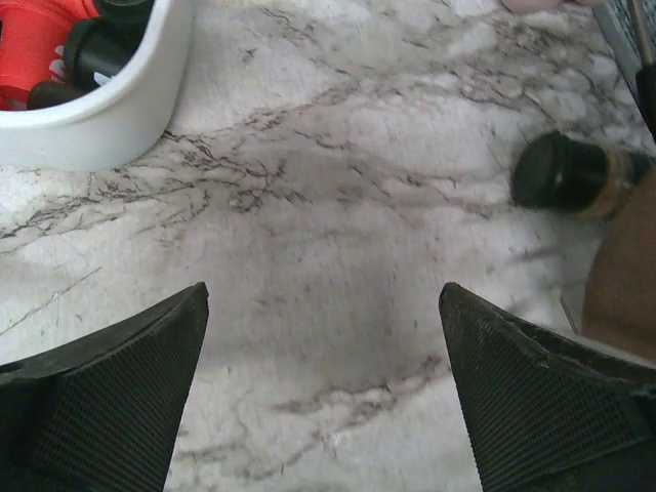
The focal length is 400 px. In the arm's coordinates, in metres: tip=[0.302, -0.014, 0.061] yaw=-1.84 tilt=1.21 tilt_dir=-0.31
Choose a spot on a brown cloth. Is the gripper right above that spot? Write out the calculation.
Brown cloth: pixel (620, 289)
Where the gripper would land: (310, 318)
Offset right in the picture: about 0.120 m
Offset up in the picture: about 0.004 m
Picture right, in the arm's axes = (cos(yaw), sin(yaw)) = (cos(-1.84), sin(-1.84)) = (-0.266, -0.964)
Picture up, in the arm's axes = (-sin(yaw), cos(yaw)) = (0.964, -0.266)
Move = offset right * picture right + offset up * picture up = 0.120 * (-0.266, -0.964) + 0.004 * (0.964, -0.266) = (-0.028, -0.117) m
Target = tip + move = (0.302, -0.014) + (-0.028, -0.117) = (0.274, -0.131) m
Distance to move = sqrt((-0.028)^2 + (-0.117)^2) = 0.120 m
Lined up (within 0.02 m)? 0.120 >= 0.02, so no
